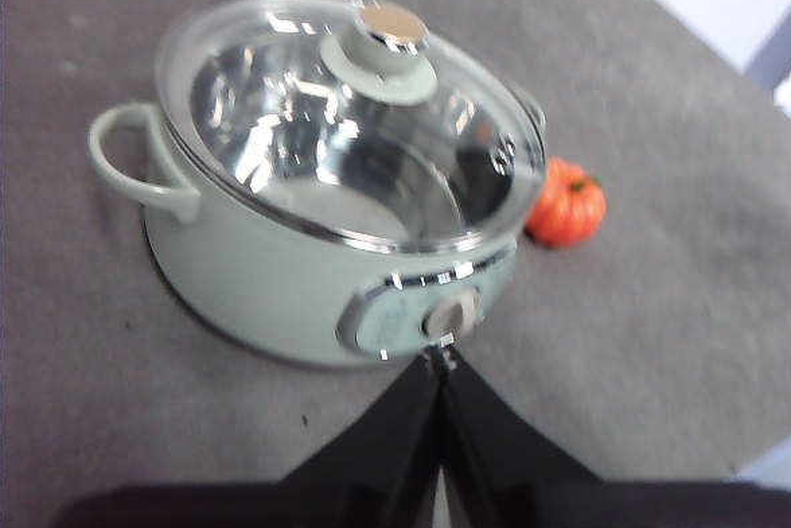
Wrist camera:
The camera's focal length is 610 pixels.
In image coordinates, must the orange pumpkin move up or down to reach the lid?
up

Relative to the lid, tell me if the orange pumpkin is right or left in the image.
right

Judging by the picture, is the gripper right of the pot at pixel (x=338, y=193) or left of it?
right

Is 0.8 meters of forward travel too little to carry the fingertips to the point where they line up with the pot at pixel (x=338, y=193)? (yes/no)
No

